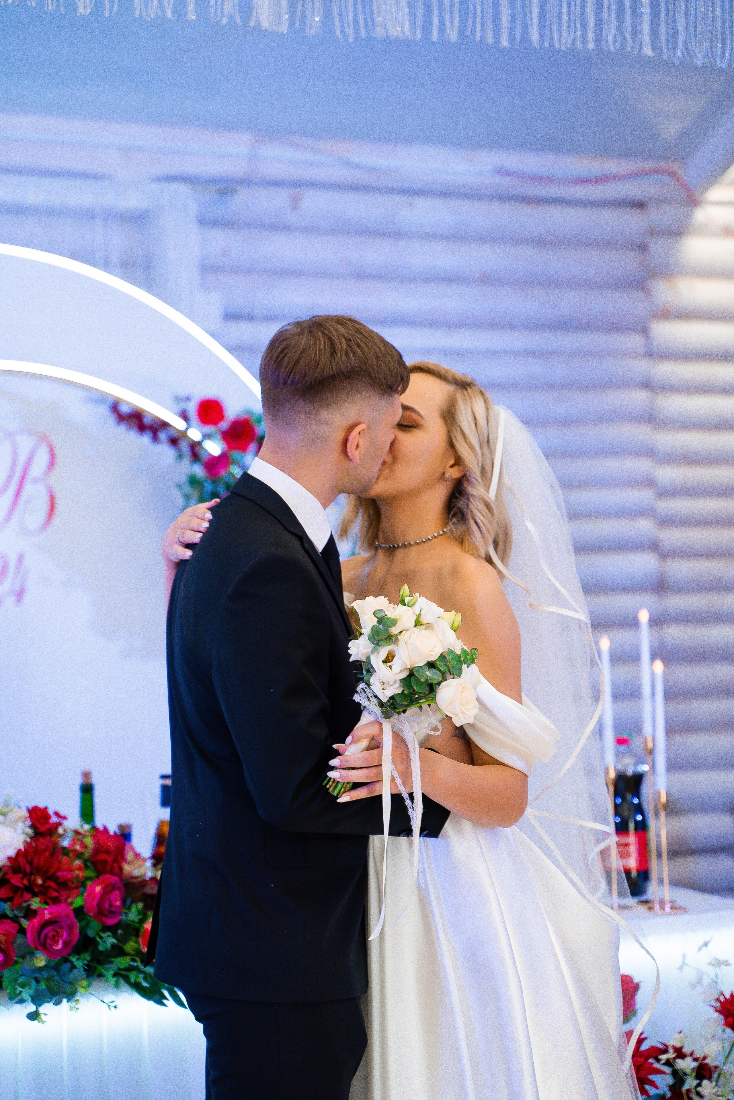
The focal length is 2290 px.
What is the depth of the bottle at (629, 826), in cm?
481.0
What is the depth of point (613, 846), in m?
4.552
